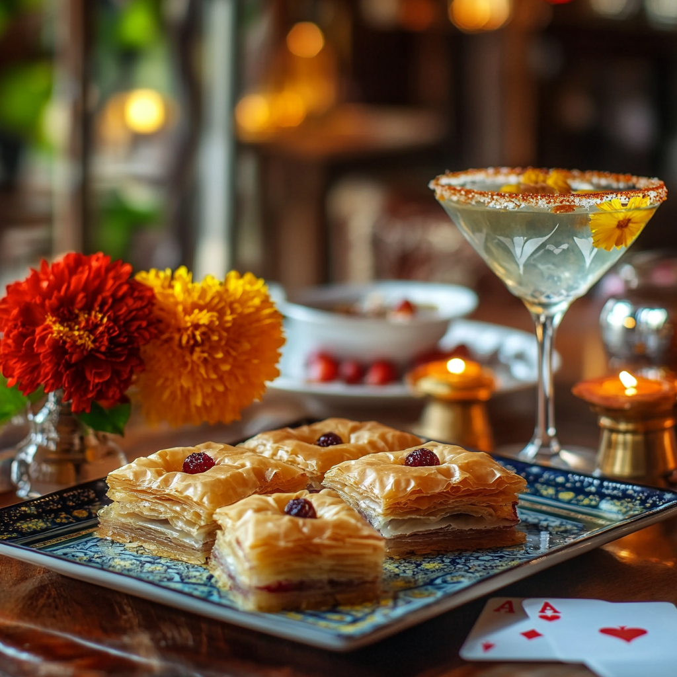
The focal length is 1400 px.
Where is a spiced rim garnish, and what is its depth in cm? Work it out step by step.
Location: (547, 199)
Endpoints: (430, 188), (666, 190)
Apparent size = √((666 − 430)² + (190 − 188)²) = 236 px
Real size ≈ 12.4 cm
Depth = focal length × real size / apparent size = 1400 × 12.4 / 236 = 73.6 cm
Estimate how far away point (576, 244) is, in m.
0.736
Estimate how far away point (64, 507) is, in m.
0.674
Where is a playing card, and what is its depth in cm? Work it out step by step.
Location: (506, 635)
Endpoints: (472, 629), (549, 642)
Apparent size = √((549 − 472)² + (642 − 629)²) = 78 px
Real size ≈ 3.2 cm
Depth = focal length × real size / apparent size = 1400 × 3.2 / 78 = 57.4 cm
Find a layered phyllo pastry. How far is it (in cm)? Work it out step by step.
Location: (187, 497)
Endpoints: (100, 523), (297, 469)
Apparent size = √((297 − 100)² + (523 − 469)²) = 204 px
Real size ≈ 9.4 cm
Depth = focal length × real size / apparent size = 1400 × 9.4 / 204 = 64.5 cm
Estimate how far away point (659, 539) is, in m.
0.688
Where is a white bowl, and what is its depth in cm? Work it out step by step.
Location: (367, 329)
Endpoints: (287, 335), (475, 307)
Apparent size = √((475 − 287)² + (335 − 307)²) = 190 px
Real size ≈ 13.4 cm
Depth = focal length × real size / apparent size = 1400 × 13.4 / 190 = 98.7 cm
